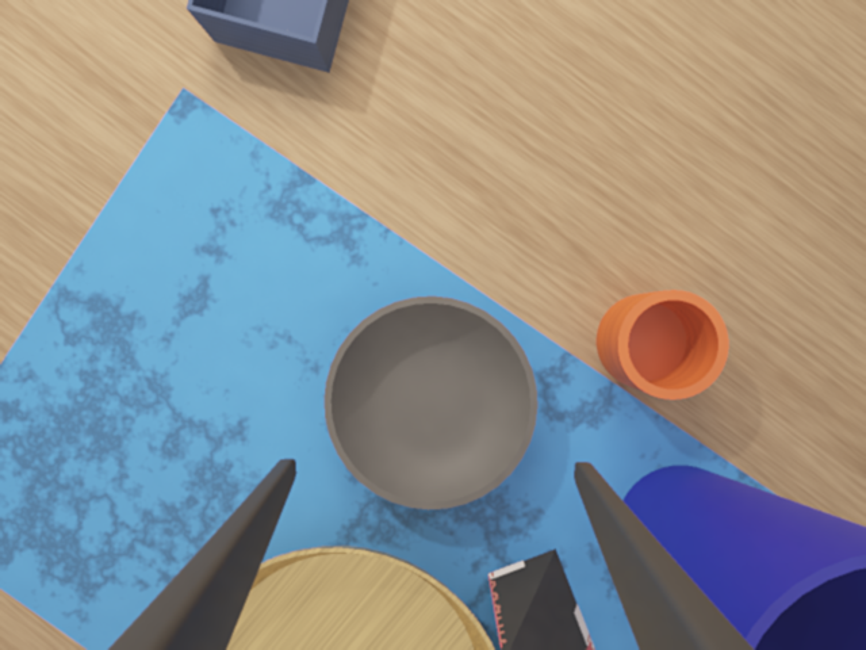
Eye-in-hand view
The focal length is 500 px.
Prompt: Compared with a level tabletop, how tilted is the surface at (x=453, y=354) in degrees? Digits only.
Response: 4

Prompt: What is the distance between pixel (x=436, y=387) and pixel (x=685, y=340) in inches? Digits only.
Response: 4

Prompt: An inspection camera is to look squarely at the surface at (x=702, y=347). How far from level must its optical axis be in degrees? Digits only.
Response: 0

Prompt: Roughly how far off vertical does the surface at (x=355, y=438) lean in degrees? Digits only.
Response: 39

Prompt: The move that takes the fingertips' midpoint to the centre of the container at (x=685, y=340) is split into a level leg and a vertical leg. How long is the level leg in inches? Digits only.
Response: 4

